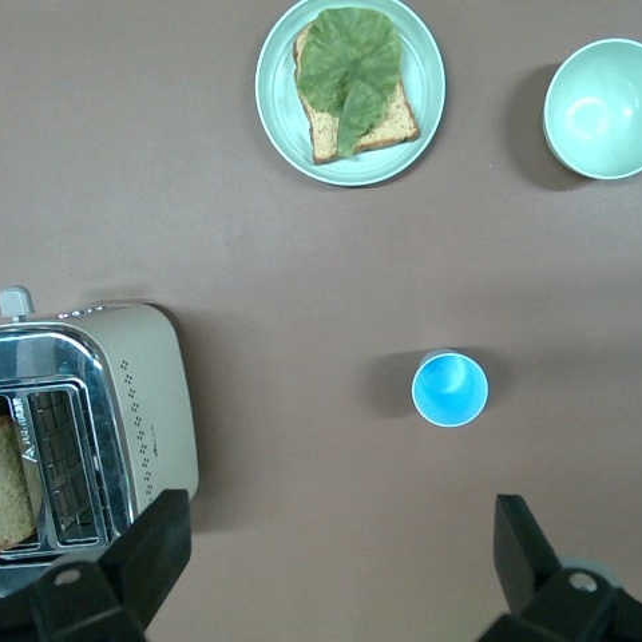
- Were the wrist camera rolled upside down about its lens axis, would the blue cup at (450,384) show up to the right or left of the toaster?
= left
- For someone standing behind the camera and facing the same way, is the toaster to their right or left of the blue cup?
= left
